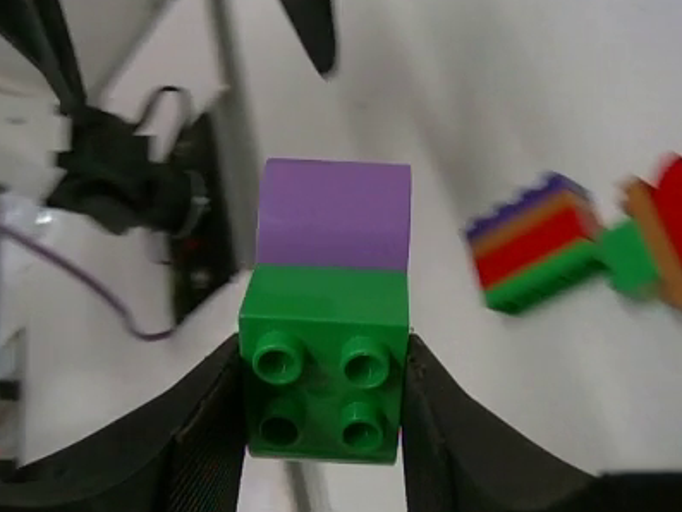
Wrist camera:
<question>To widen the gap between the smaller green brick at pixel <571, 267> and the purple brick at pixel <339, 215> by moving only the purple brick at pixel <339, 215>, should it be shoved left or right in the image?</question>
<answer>Left.</answer>
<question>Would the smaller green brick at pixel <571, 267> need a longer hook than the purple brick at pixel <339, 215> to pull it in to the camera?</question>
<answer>Yes.</answer>
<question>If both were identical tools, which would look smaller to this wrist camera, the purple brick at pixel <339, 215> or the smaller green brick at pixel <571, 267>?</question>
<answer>The smaller green brick.</answer>
